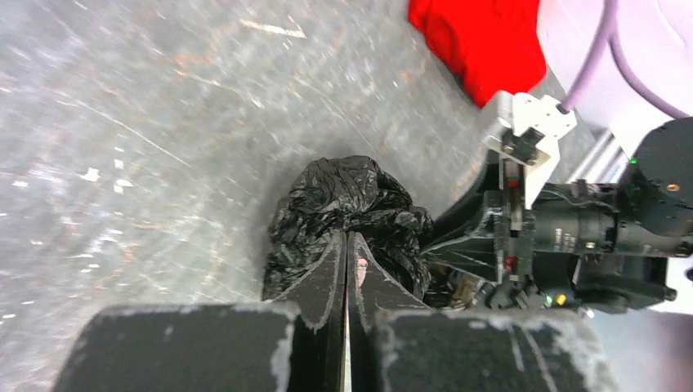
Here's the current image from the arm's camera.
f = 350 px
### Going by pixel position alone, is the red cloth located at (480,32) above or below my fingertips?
Above.

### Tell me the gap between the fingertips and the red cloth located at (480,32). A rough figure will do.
Around 0.40 m.

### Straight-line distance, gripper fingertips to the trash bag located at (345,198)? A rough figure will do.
Around 0.15 m.

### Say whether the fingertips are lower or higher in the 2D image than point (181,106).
Lower.

